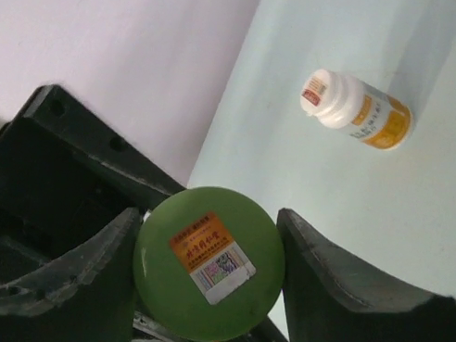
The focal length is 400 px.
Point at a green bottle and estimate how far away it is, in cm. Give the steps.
Position in the image: (208, 264)
Edges: (209, 187), (209, 341)
Apparent size = 341 - 187 = 154 px
Real size: about 4.8 cm
Depth = focal length * real size / apparent size = 400 * 4.8 / 154 = 12.5 cm
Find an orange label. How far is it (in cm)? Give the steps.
Position in the image: (205, 238)
Edges: (177, 258), (223, 225)
Apparent size = sqrt((223 - 177)^2 + (258 - 225)^2) = 57 px
Real size: about 1.8 cm
Depth = focal length * real size / apparent size = 400 * 1.8 / 57 = 12.6 cm
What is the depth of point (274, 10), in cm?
66.7
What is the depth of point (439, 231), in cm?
32.6
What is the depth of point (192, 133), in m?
0.802
